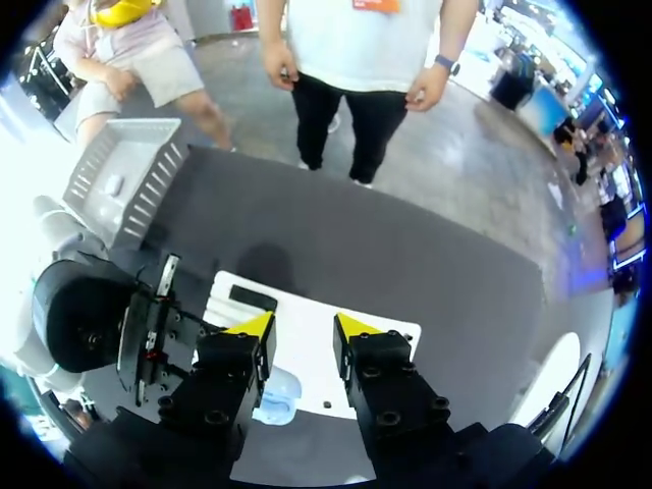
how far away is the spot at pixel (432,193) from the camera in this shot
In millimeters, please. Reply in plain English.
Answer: The estimated depth of the spot at pixel (432,193) from the camera is 1100mm.
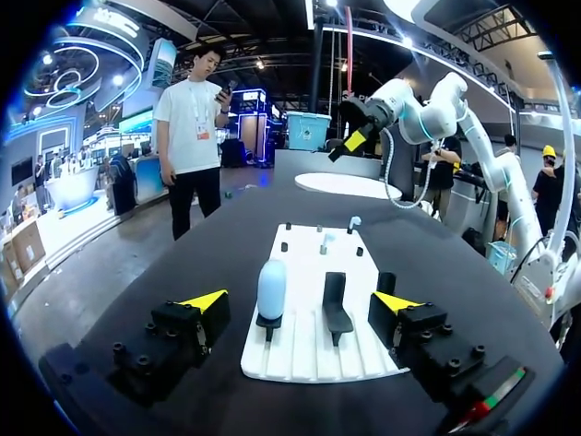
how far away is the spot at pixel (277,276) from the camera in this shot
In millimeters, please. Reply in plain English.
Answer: The estimated depth of the spot at pixel (277,276) from the camera is 146mm.
